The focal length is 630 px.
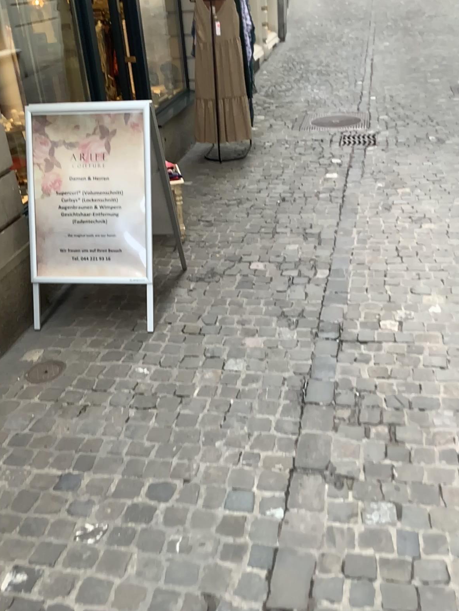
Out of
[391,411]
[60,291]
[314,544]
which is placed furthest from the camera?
[60,291]

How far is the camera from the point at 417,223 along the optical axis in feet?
14.1

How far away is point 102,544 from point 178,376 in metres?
0.97

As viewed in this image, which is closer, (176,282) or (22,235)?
(22,235)

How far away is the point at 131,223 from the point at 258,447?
1.39m

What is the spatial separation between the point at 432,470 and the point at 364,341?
92 cm

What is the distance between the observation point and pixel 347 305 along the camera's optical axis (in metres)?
3.35

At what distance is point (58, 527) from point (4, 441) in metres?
0.57

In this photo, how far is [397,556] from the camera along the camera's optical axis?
1.89 m

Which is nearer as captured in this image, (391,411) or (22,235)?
(391,411)

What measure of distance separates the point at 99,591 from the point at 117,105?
2.29 m

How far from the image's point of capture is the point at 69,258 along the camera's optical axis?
10.7 feet

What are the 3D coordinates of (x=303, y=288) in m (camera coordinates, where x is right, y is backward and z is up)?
(0.42, -3.58, 0.10)

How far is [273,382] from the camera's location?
277cm

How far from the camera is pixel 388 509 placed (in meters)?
2.05

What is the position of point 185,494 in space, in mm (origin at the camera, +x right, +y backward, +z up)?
(-153, -2179, -647)

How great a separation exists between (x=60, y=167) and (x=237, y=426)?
1.65m

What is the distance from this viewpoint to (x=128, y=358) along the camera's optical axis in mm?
3013

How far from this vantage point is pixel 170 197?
384 cm

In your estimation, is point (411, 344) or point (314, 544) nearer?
point (314, 544)

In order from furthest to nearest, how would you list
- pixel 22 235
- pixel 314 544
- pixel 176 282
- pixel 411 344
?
1. pixel 176 282
2. pixel 22 235
3. pixel 411 344
4. pixel 314 544

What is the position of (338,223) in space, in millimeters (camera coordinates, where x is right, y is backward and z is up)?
(770, -4406, 582)

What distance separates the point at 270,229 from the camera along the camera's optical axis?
4.41 metres
